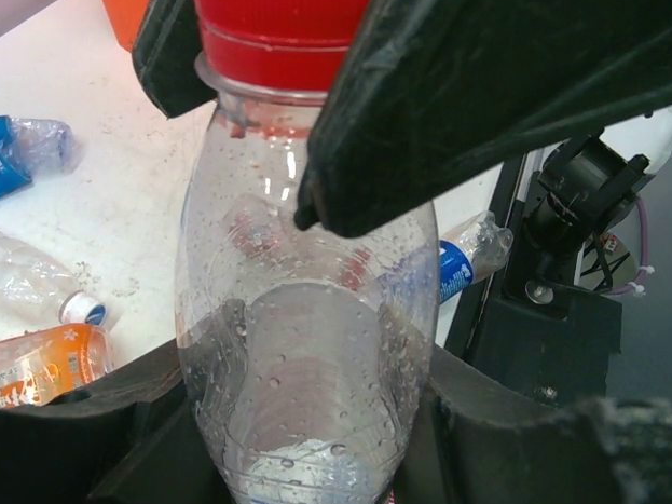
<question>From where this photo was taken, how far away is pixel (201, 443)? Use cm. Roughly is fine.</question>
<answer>approximately 9 cm</answer>
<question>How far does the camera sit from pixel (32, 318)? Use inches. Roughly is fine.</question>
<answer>approximately 16 in</answer>
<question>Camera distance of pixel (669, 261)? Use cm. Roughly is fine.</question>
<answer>approximately 54 cm</answer>
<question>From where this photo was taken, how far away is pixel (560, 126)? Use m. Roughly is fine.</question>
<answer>approximately 0.06 m</answer>
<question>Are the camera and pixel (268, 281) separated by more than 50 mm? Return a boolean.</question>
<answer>true</answer>
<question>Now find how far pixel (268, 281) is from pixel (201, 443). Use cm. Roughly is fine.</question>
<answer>approximately 4 cm</answer>
